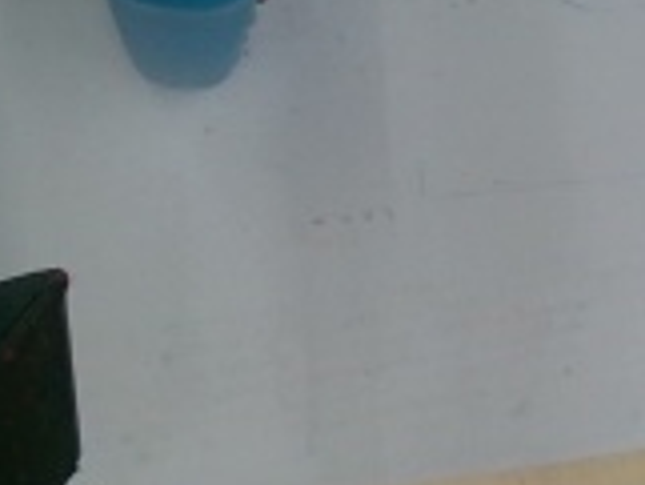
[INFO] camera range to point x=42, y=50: 340 mm.
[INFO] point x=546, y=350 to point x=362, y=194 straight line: 109 mm.
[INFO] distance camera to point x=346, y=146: 361 mm.
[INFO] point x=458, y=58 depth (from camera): 366 mm.
